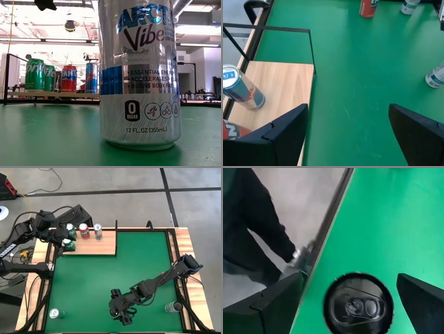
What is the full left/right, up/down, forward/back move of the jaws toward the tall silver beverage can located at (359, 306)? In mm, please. right by 7; down by 23; back by 0
